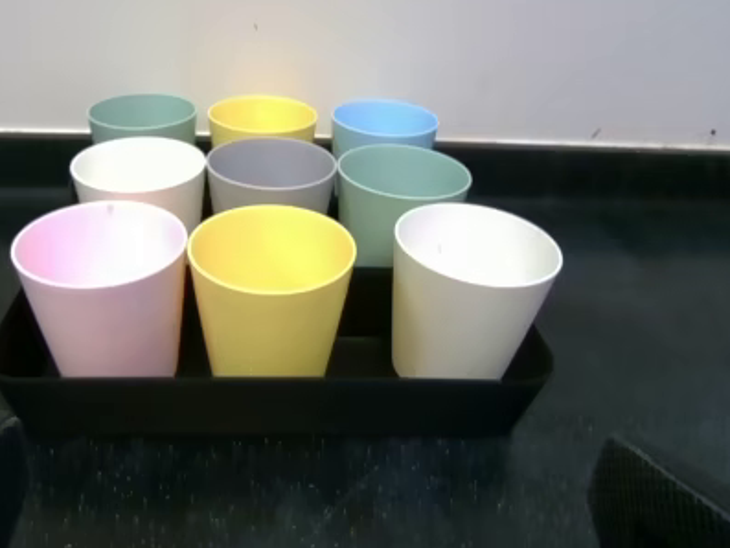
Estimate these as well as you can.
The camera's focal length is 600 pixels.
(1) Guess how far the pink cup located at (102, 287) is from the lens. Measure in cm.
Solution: About 22 centimetres
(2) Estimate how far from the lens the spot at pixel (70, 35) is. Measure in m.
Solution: About 0.40 metres
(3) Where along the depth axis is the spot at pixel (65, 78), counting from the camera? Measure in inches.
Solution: About 16 inches
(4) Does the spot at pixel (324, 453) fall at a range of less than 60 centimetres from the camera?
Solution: Yes
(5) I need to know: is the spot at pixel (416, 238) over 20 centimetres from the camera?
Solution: Yes
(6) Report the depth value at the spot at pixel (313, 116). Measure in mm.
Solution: About 419 millimetres
